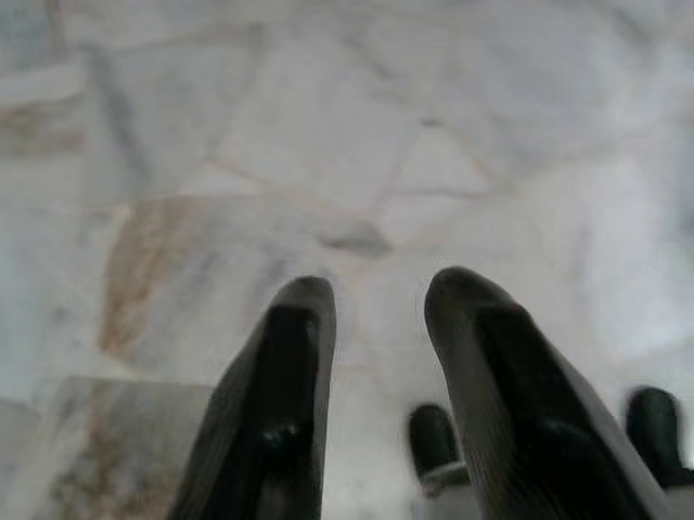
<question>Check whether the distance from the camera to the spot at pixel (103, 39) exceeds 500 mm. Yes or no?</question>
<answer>yes</answer>
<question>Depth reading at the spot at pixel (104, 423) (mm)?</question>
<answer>747 mm.</answer>
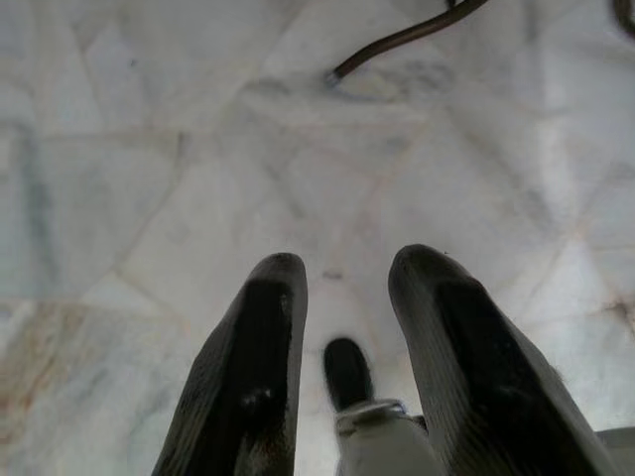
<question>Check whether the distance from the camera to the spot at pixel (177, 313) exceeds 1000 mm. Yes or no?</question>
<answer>no</answer>
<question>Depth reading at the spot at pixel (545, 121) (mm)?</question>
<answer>782 mm.</answer>
